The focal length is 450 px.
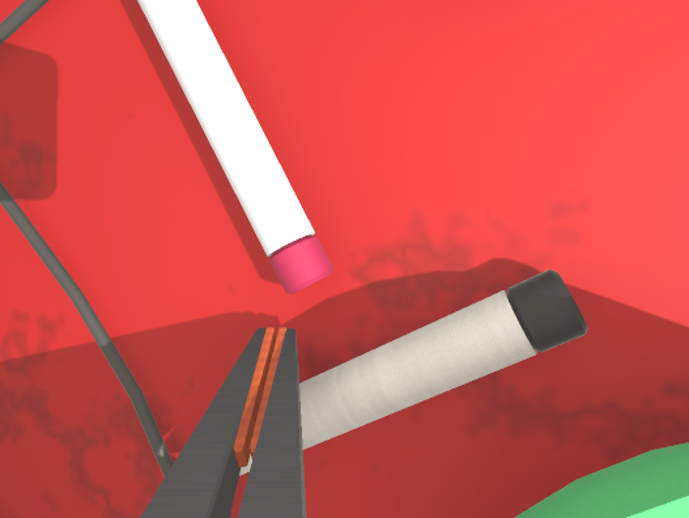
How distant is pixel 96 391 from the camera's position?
0.457ft

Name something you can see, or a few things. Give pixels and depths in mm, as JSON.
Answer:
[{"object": "marker", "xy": [439, 357], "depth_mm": 92}]

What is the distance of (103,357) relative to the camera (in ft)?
0.449

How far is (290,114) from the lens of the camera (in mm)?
110

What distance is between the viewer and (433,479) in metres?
0.111

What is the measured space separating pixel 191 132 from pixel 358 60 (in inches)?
1.87

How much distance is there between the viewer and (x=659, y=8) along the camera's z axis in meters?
0.084

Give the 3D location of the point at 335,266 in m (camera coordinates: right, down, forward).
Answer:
(-0.002, 0.002, 0.111)

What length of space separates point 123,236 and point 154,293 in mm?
18

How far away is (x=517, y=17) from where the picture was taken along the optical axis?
3.60 inches

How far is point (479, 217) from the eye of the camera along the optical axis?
0.099 metres

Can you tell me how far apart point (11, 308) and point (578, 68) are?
0.169 metres

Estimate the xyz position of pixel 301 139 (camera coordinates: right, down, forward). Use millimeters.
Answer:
(-10, -29, 110)

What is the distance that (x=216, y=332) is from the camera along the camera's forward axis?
0.407 ft
